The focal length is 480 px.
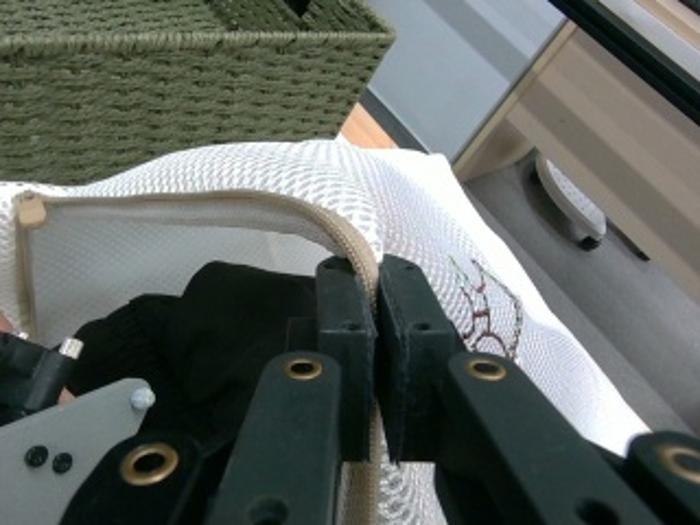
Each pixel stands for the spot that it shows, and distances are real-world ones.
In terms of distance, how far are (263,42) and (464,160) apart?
4.324 ft

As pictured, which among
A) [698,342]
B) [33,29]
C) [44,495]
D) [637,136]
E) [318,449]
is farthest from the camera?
[698,342]

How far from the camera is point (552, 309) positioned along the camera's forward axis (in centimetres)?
149.3

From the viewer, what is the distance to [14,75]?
20.8cm

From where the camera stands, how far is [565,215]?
6.113ft

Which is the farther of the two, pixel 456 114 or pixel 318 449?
pixel 456 114

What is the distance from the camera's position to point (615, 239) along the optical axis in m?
1.915

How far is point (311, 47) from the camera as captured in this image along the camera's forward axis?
12.71 inches

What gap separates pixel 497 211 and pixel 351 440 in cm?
170.2

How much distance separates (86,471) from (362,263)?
82 millimetres

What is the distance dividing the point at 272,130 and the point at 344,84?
0.070 m

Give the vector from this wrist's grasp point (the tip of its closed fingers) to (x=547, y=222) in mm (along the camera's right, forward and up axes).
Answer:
(721, 1671, 155)

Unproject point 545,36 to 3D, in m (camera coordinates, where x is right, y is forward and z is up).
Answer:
(0.506, 1.256, 0.588)

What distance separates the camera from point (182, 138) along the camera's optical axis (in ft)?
1.022

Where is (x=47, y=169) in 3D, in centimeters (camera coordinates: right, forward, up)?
(-17.3, 26.0, 5.3)

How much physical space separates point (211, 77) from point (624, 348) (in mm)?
1602

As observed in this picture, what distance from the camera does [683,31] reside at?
3.394 feet

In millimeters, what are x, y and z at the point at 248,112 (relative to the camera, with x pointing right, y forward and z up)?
(-73, 336, 107)

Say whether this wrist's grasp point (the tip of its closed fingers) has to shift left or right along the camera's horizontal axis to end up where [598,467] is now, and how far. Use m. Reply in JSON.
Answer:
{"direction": "right", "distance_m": 0.025}

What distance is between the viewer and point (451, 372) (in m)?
0.071

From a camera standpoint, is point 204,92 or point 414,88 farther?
point 414,88

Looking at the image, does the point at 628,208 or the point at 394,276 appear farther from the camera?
the point at 628,208

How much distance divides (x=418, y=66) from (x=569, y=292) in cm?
87.4

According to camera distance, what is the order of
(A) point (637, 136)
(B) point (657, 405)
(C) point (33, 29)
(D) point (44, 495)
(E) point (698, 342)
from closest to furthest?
(D) point (44, 495)
(C) point (33, 29)
(A) point (637, 136)
(B) point (657, 405)
(E) point (698, 342)

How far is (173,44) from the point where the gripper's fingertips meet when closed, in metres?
0.209

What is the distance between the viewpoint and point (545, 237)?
1714 millimetres

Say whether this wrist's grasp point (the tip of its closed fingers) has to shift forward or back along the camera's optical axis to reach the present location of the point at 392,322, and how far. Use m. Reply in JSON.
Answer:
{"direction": "back", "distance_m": 0.028}
